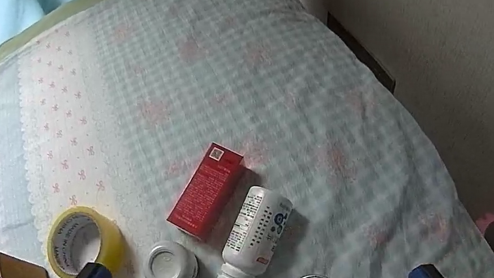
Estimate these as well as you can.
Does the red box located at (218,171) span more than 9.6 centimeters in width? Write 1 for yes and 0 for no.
0
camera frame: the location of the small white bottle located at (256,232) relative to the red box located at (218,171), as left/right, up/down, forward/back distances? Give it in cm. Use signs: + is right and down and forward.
4.1, 5.9, -3.9
